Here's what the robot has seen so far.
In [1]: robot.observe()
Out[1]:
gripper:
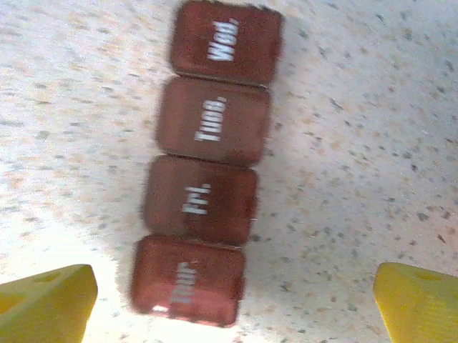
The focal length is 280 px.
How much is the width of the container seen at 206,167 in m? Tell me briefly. Around 0.027 metres across.
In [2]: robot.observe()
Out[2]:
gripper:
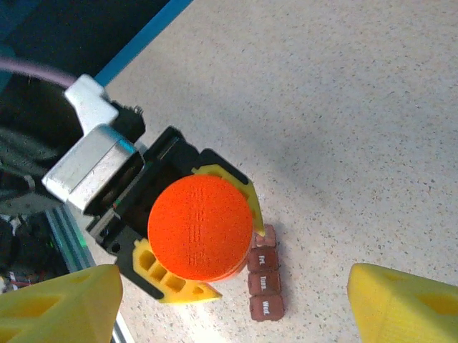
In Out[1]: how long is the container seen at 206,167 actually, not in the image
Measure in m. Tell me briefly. Around 0.039 metres long.
